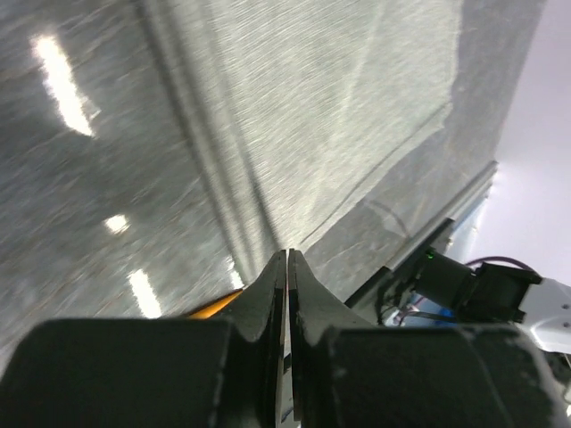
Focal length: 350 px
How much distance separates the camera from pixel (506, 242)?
69.5 centimeters
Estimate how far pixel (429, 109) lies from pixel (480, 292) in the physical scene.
22.5 centimeters
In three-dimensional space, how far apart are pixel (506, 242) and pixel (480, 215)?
7.5 centimeters
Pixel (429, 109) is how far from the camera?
31.8 centimeters
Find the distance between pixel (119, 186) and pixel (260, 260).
10.5 centimeters
